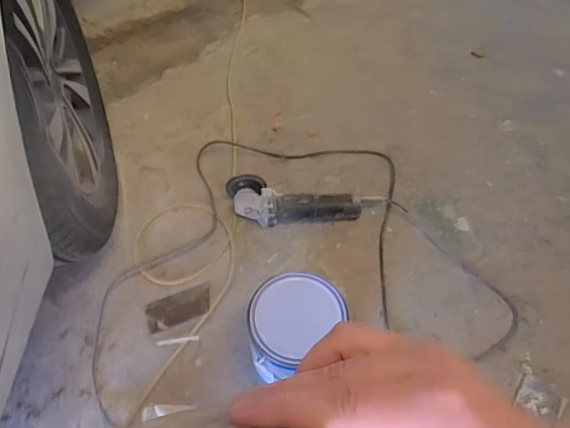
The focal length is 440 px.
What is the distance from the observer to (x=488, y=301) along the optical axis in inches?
33.63

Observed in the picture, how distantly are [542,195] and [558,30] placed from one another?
0.859 metres

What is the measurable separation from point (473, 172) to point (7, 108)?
0.979 m

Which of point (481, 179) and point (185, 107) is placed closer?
point (481, 179)

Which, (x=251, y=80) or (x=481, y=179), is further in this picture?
(x=251, y=80)

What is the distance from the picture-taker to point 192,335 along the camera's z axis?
0.814 m

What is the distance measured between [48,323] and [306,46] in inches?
44.02

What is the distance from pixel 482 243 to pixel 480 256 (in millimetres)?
33

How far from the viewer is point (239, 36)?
1.507 meters

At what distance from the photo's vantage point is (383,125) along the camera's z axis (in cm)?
120.5

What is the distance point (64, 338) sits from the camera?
0.816 metres

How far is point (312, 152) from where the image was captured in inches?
44.46

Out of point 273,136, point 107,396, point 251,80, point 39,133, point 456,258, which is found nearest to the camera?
point 39,133

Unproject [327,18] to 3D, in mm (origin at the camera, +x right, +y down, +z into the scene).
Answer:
(152, -702, 1578)

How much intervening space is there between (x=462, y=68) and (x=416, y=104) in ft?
0.908

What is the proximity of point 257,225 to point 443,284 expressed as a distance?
0.407m

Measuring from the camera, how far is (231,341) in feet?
2.629

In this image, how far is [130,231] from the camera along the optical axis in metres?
0.959

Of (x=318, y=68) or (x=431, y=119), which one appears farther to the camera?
(x=318, y=68)

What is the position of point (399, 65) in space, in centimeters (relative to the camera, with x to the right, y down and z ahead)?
(35.5, -45.9, 135.8)

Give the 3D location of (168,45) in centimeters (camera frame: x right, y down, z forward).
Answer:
(-38.7, -56.0, 146.4)

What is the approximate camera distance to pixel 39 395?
752mm

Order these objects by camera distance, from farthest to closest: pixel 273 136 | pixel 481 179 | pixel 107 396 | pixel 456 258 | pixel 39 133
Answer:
pixel 273 136 > pixel 481 179 > pixel 456 258 > pixel 107 396 > pixel 39 133
